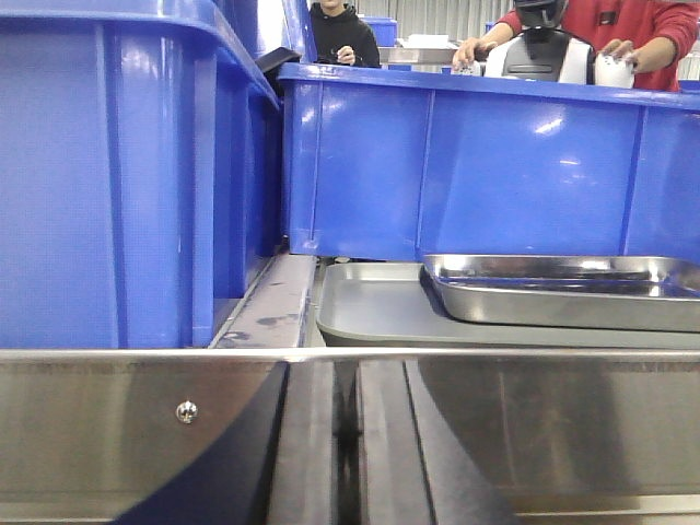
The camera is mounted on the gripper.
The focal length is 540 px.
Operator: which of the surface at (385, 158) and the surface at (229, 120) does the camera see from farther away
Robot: the surface at (385, 158)
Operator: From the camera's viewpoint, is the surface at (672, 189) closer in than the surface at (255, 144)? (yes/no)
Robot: no
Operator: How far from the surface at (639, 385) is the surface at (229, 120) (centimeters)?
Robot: approximately 24.3 cm
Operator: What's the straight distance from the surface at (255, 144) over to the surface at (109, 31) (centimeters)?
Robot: approximately 18.7 cm
